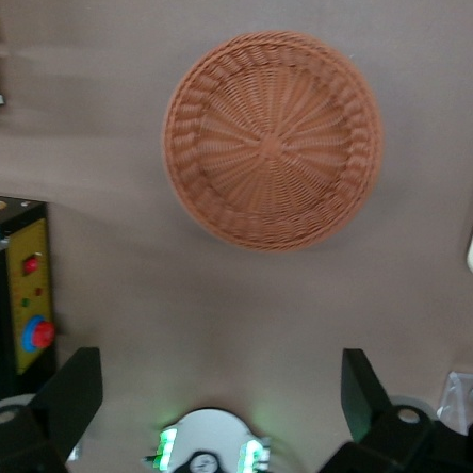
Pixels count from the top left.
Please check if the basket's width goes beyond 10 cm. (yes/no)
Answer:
yes
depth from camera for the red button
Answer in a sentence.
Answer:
The red button sits about 63.4 cm away.
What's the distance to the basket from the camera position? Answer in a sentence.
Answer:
The camera is 59.0 cm from the basket.
